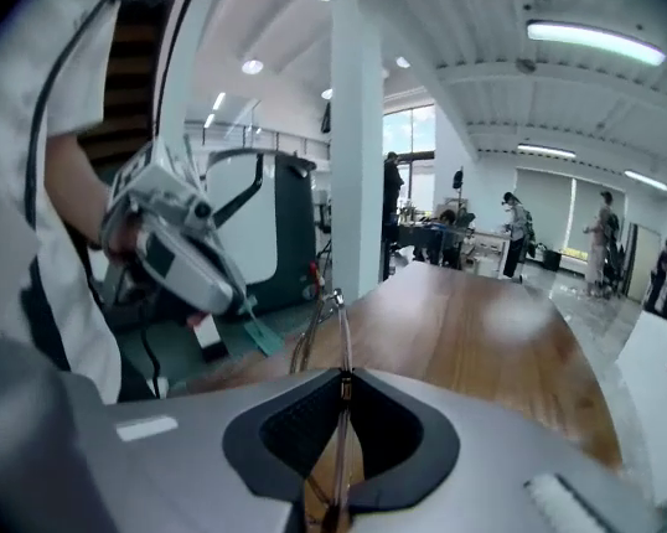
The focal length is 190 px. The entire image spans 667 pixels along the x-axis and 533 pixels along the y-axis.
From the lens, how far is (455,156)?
14.039 feet

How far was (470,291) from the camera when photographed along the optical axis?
1.703 feet

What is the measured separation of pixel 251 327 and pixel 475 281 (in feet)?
3.826

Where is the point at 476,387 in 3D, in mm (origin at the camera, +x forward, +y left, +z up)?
(209, -219, -185)

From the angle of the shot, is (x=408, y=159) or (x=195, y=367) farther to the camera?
(x=408, y=159)

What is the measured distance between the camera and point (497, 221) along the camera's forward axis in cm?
392.4

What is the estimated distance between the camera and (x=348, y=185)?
38.74 inches

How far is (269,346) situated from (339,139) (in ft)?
3.902

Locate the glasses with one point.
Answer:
[345, 335]

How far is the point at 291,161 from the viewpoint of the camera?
1101mm

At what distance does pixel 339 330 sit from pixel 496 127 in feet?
15.112

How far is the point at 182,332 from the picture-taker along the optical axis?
951 mm

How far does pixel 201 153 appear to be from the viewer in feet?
15.671

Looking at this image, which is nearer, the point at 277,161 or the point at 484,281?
the point at 484,281

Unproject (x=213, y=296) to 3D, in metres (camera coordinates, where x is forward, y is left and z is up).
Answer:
(0.106, 0.075, -0.018)

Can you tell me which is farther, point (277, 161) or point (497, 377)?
point (277, 161)

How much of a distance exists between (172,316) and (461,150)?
6337mm

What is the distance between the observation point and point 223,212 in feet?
3.188
